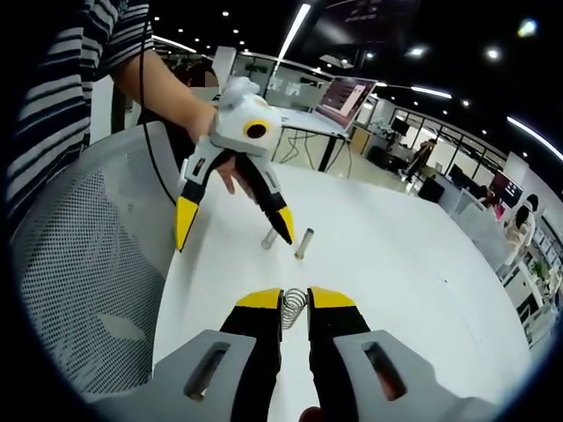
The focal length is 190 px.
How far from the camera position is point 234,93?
16.7 cm

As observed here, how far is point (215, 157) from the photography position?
0.195 meters

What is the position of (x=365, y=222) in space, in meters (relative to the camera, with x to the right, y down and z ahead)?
(0.201, 0.035, 0.458)

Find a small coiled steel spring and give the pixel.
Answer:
[294,309]

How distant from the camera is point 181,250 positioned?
5.75 inches

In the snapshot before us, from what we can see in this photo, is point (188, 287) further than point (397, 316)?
No

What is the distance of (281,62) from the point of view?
4150 millimetres

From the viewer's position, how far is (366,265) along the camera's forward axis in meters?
0.326

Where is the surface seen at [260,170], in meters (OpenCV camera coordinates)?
(-0.036, -0.050, 0.236)

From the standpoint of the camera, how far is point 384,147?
4.116 meters

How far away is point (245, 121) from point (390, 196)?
0.697 m

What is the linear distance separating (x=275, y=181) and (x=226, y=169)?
0.244 feet

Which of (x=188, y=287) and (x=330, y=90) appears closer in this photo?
(x=188, y=287)

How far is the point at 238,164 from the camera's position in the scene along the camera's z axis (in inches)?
9.47

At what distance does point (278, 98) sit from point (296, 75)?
3.043ft

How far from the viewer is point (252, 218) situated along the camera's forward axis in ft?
1.154

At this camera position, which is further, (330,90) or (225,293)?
(330,90)

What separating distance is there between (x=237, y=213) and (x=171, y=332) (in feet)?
0.820
